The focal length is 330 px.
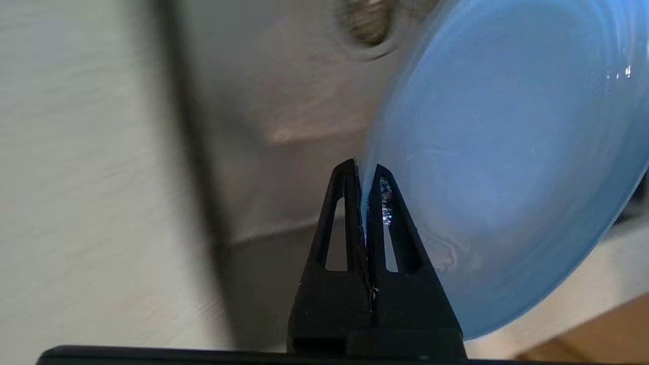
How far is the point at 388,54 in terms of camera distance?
45.2 centimetres

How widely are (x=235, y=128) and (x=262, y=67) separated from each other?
0.081m

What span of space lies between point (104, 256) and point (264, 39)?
292mm

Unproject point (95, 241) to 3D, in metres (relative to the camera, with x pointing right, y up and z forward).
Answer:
(-0.154, -0.036, 0.217)

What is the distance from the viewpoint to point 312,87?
424 millimetres

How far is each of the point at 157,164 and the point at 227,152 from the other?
186mm

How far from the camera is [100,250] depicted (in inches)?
8.65

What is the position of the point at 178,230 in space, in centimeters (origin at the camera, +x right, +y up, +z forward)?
(-10.6, -3.1, 23.6)

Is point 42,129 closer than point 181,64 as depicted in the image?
Yes

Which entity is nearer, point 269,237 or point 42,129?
point 42,129

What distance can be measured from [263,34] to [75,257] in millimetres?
302

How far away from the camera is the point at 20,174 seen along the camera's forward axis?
193 millimetres

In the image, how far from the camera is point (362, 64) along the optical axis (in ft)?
1.451

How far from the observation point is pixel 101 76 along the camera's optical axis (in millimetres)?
195

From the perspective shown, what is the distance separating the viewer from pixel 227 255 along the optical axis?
413 mm

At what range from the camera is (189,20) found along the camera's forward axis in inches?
14.07
